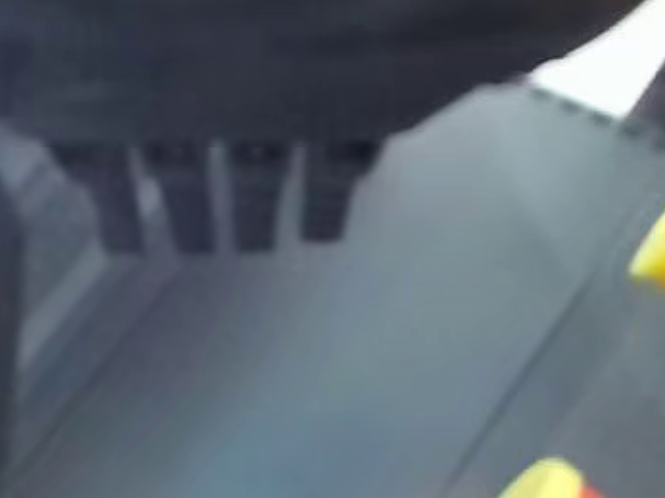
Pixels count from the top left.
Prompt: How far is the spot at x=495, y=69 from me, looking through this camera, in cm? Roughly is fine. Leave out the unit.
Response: 6

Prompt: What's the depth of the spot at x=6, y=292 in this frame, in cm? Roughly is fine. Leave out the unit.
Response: 7

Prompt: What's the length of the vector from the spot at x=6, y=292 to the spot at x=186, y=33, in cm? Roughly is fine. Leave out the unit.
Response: 4

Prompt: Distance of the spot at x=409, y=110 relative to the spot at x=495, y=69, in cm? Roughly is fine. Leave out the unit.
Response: 1

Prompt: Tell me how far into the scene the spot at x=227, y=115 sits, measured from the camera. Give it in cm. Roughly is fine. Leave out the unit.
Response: 6

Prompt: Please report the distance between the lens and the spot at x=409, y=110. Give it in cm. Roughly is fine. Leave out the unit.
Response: 6

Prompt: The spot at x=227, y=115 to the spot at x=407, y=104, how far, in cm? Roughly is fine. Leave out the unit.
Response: 2

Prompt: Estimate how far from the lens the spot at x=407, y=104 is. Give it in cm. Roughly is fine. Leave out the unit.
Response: 6

